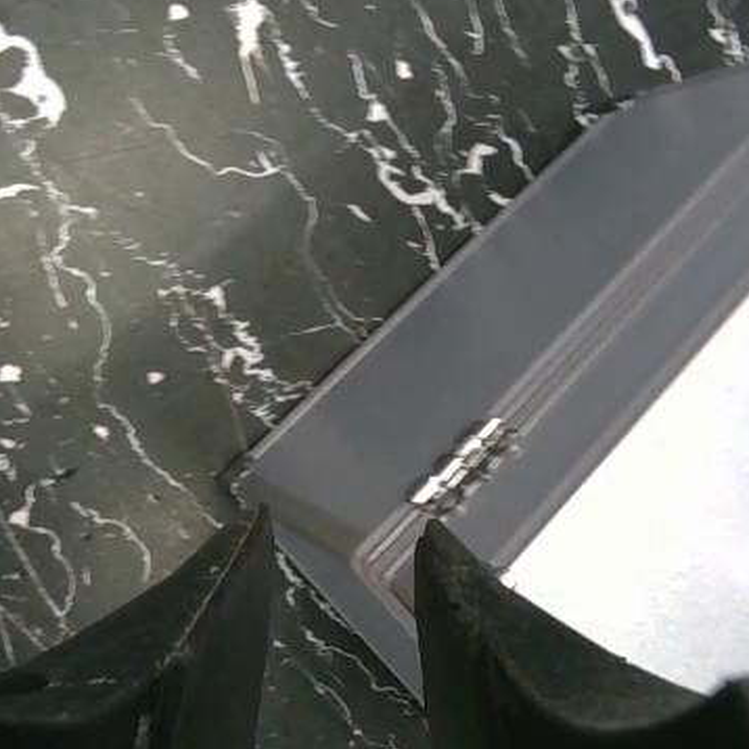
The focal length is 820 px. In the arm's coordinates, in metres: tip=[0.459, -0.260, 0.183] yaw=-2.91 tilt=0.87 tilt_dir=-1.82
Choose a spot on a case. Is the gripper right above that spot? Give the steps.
Case: pixel (710, 386)
Where the gripper would land: (126, 424)
Offset right in the picture ≈ 0.101 m
Offset up in the picture ≈ 0.021 m
Picture right, in the arm's axes = (cos(yaw), sin(yaw)) = (cos(-2.91), sin(-2.91)) = (-0.973, -0.230)
Picture up, in the arm's axes = (-sin(yaw), cos(yaw)) = (0.230, -0.973)
Move = offset right * picture right + offset up * picture up = 0.101 * (-0.973, -0.230) + 0.021 * (0.230, -0.973) = (-0.093, -0.044) m
New position = tip + move = (0.459, -0.260) + (-0.093, -0.044) = (0.366, -0.304) m
Length of the move = sqrt((-0.093)^2 + (-0.044)^2) = 0.103 m
Lined up (within 0.02 m)? 0.103 >= 0.02, so no
